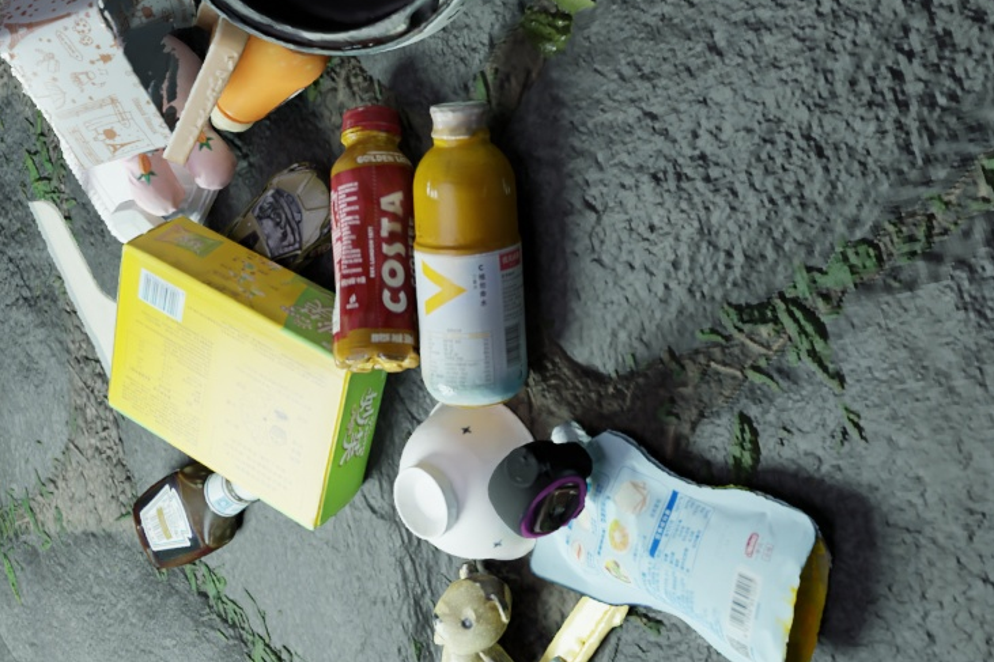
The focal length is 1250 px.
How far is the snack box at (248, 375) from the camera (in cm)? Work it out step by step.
Endpoints: (117, 295), (373, 440)
Actual span ≈ 22.1 cm
Span in the image = √((373 - 117)² + (440 - 295)²) = 294 px
Distance from the camera = focal length × actual span / span in the image = 1250 × 22.1 / 294 = 94.0 cm
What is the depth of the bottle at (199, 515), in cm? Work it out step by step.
Endpoints: (151, 562), (252, 499)
Actual span ≈ 10.4 cm
Span in the image = √((252 - 151)² + (562 - 499)²) = 119 px
Distance from the camera = focal length × actual span / span in the image = 1250 × 10.4 / 119 = 109.2 cm
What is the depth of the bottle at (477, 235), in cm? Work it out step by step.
Endpoints: (458, 102), (477, 407)
Actual span ≈ 19.3 cm
Span in the image = √((477 - 458)² + (407 - 102)²) = 306 px
Distance from the camera = focal length × actual span / span in the image = 1250 × 19.3 / 306 = 78.8 cm
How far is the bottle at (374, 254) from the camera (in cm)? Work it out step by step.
Endpoints: (369, 104), (376, 370)
Actual span ≈ 17.8 cm
Span in the image = √((376 - 369)² + (370 - 104)²) = 266 px
Distance from the camera = focal length × actual span / span in the image = 1250 × 17.8 / 266 = 83.6 cm
